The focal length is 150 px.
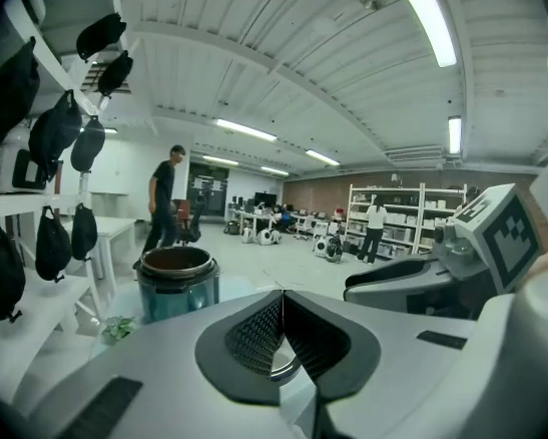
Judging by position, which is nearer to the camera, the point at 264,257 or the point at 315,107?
the point at 315,107

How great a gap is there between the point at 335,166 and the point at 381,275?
5652mm

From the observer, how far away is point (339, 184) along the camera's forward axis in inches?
197.15

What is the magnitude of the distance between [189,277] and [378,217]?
137.53 inches

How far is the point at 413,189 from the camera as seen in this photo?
9.080 feet

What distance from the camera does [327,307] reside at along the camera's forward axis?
0.071m

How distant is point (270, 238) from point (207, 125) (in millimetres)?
3241

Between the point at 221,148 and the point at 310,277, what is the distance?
4.853 metres

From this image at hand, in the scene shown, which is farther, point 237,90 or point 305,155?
point 305,155

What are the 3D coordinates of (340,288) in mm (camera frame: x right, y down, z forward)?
(979, 1035, 2041)

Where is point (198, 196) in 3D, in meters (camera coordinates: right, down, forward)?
(-1.334, -0.395, 2.527)

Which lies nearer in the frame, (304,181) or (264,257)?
(264,257)

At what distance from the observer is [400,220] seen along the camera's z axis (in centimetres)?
305.0

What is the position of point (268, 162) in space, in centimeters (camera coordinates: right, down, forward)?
(-19.9, -213.1, 546.8)

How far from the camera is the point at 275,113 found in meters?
2.665

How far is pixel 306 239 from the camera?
16.973 feet

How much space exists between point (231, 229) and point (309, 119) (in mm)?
3816

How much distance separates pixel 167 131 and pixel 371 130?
205.32 inches

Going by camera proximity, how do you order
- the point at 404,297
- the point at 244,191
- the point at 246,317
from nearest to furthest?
1. the point at 246,317
2. the point at 404,297
3. the point at 244,191

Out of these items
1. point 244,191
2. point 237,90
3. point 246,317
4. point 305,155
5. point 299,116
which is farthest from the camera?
point 244,191

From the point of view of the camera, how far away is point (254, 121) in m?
3.054

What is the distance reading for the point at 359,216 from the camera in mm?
4036

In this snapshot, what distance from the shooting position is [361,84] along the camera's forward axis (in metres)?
1.496
